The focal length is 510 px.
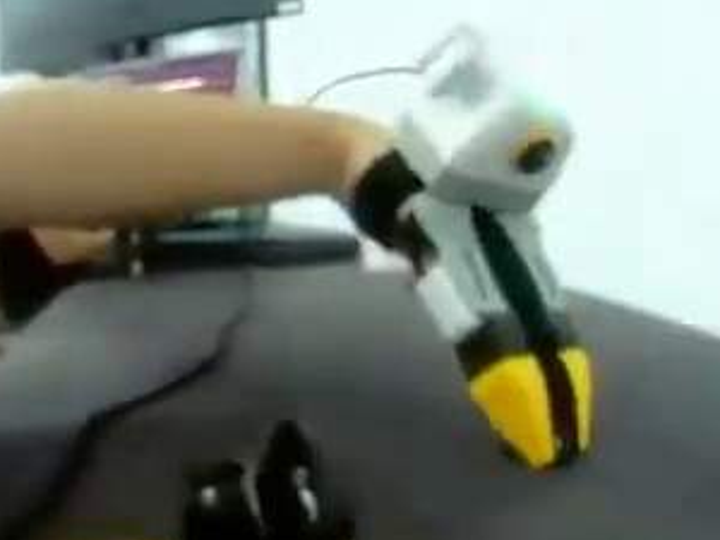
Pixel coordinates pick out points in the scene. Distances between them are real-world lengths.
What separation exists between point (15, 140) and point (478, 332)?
0.23 m

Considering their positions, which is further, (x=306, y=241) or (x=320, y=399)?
(x=306, y=241)

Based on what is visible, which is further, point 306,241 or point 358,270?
point 306,241

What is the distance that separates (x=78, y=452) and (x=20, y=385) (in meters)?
0.10

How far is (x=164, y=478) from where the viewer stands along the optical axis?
171 mm

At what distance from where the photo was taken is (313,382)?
0.947 feet

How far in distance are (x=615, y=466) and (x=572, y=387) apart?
0.04 meters

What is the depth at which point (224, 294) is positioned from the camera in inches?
21.87

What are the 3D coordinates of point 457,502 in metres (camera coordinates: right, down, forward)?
(0.040, 0.083, 0.171)

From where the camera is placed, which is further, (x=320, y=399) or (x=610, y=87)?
(x=610, y=87)

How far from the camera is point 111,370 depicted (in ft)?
0.93

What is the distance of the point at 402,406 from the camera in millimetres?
263

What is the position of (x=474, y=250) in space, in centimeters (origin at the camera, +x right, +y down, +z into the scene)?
(5.5, -1.0, 23.9)

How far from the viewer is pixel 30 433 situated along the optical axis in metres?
0.19

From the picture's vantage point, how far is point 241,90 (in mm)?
758

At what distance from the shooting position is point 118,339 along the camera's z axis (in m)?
0.35

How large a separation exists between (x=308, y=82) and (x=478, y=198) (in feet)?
5.77

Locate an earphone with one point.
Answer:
[282, 471]
